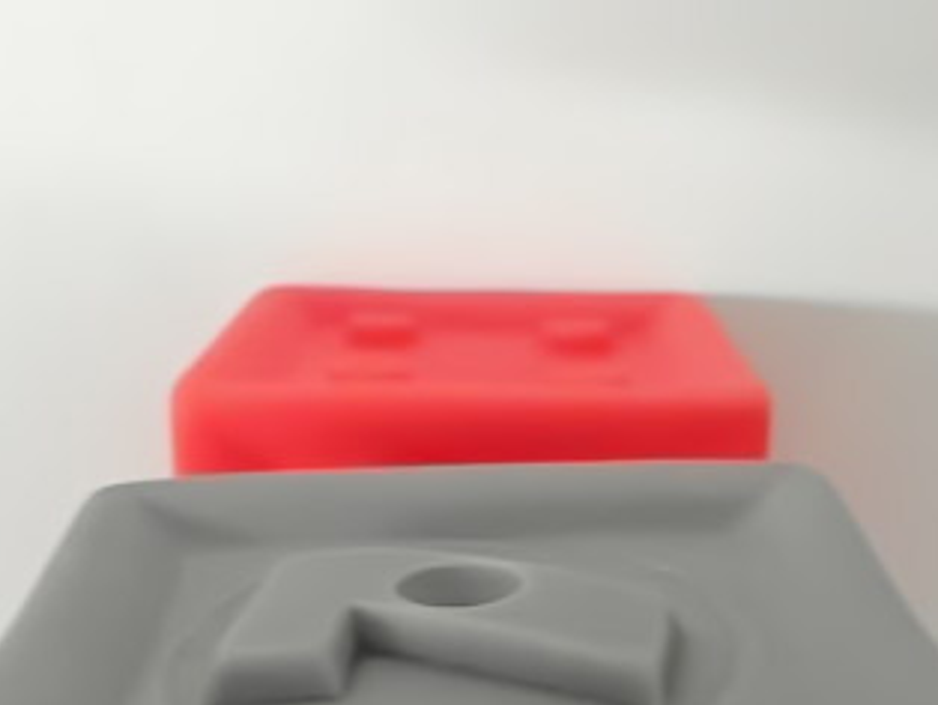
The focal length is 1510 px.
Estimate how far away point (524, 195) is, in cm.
17.8
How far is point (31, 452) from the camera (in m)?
0.19
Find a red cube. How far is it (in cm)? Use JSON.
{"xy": [330, 377], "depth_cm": 14.1}
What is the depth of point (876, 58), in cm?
17.3
